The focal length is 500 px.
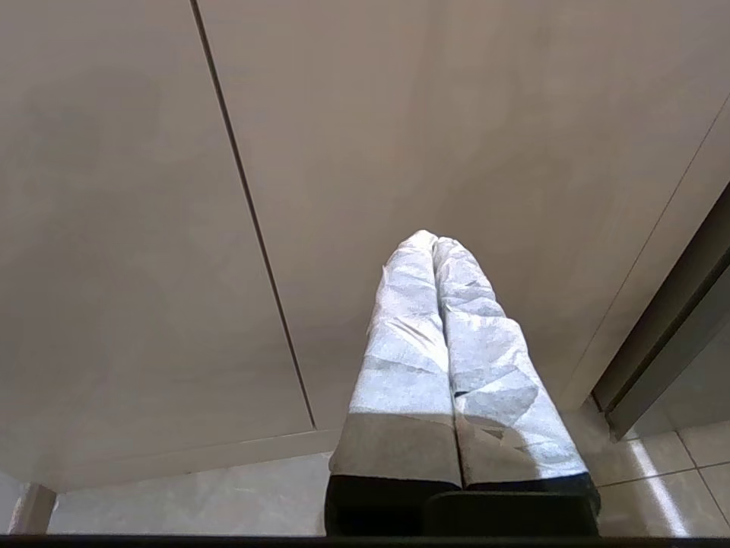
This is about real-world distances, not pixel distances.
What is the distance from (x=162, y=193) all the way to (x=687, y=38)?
0.477 metres

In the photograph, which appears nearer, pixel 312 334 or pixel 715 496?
pixel 312 334

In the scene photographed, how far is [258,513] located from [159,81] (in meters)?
0.792

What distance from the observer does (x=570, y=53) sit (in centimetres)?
40.6

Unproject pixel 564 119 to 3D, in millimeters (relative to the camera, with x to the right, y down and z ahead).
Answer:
(187, -145, 455)

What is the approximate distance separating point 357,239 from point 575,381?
23.26 inches

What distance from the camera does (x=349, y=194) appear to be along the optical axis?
1.602ft

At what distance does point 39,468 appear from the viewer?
84.9 cm

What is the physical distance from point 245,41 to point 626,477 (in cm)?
98.7

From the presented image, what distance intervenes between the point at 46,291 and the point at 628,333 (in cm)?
81.4

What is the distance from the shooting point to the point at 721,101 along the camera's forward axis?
46.4 centimetres

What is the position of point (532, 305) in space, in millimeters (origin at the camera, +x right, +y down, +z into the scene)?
(237, 43, 688)

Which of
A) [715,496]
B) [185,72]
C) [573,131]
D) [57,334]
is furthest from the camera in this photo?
[715,496]

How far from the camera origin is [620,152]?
1.627 ft

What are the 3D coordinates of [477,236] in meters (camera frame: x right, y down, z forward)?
(0.128, -0.044, 0.560)

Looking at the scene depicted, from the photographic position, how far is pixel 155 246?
501 mm

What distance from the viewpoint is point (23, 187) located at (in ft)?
1.405

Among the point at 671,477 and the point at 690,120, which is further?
the point at 671,477

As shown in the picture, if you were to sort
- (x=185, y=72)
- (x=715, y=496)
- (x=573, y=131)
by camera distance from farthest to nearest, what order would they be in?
(x=715, y=496) > (x=573, y=131) > (x=185, y=72)

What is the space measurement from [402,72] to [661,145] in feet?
0.968

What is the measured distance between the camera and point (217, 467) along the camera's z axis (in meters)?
0.960

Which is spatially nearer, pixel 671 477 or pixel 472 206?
pixel 472 206

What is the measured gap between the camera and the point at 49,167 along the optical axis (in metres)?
0.418
